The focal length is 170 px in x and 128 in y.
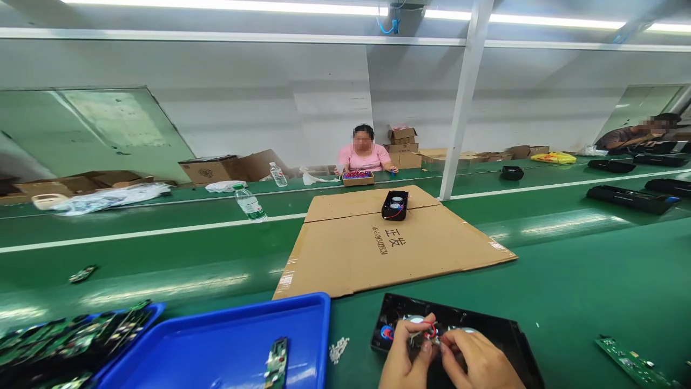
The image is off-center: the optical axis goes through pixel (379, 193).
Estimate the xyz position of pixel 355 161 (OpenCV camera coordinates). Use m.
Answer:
(-0.216, -0.383, 1.529)

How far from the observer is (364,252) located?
51.0 cm

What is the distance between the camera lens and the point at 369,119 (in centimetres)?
236.7

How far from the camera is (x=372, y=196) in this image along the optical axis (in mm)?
898

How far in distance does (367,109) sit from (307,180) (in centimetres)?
179.1

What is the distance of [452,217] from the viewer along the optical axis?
0.681 metres

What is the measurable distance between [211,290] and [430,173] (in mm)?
1443

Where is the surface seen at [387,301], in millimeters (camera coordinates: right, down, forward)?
(16, 273, 324)

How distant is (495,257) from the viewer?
465 mm

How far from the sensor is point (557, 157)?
1505 mm

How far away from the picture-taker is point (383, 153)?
5.211 feet

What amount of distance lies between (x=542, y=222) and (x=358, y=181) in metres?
0.931

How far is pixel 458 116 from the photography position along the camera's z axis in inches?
25.31

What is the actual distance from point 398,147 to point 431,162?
5.367 ft

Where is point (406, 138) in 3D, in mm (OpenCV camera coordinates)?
(484, -1298, 3004)

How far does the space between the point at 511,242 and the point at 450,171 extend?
1.394ft

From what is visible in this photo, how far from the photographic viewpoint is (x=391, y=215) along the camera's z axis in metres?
0.647
